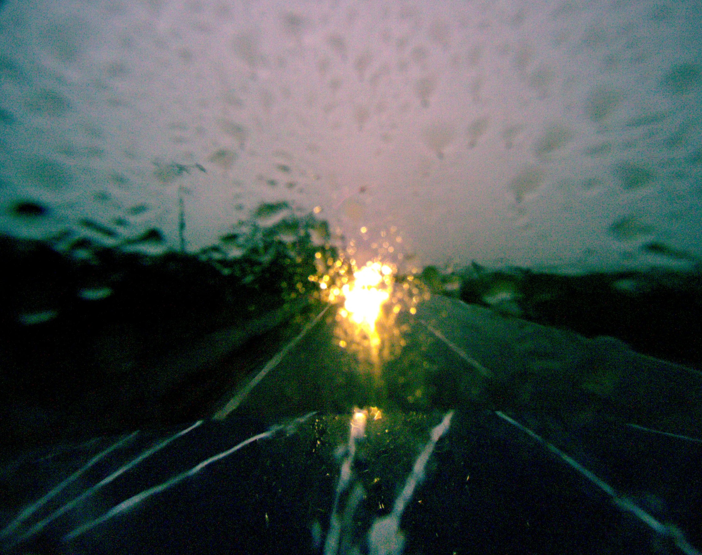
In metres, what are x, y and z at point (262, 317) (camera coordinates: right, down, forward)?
(-4.21, 1.90, 13.02)

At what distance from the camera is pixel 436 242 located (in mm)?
2498

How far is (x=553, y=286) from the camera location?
44206mm

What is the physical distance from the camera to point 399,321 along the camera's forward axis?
355 inches

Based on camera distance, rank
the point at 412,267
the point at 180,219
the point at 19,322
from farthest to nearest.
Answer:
the point at 180,219, the point at 19,322, the point at 412,267

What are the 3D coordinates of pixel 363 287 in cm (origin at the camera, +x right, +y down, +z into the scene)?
(125, 104, 2629)

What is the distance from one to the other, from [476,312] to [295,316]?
25.5 feet

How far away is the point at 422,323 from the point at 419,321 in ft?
0.65

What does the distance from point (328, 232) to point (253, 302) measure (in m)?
32.7

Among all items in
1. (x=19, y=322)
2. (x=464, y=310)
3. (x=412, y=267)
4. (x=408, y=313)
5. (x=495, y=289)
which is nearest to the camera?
(x=412, y=267)

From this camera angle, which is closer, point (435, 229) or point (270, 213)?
point (435, 229)

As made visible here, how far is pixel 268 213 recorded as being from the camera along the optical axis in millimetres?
29573

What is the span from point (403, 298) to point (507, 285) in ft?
132

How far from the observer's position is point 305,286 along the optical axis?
3473 cm

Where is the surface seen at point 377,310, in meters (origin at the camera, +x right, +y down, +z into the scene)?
(1.16, 1.45, 11.71)

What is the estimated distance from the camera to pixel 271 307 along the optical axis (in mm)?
15809

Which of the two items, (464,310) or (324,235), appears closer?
(464,310)

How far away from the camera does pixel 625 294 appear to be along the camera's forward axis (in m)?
27.4

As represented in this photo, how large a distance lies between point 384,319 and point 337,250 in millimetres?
53073

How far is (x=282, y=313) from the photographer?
45.9ft

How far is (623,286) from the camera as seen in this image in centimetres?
4045

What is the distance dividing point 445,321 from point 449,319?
0.45 meters

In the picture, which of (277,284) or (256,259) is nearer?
(277,284)
